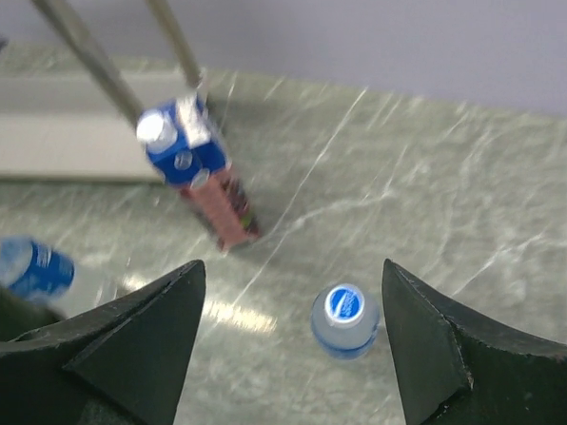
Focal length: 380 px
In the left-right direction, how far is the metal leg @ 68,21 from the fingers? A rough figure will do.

21 centimeters to the left.

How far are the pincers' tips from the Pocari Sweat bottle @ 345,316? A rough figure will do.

15 centimeters.

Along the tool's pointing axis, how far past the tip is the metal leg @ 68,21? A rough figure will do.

26 centimeters.

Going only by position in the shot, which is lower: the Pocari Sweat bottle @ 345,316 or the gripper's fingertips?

The Pocari Sweat bottle @ 345,316.

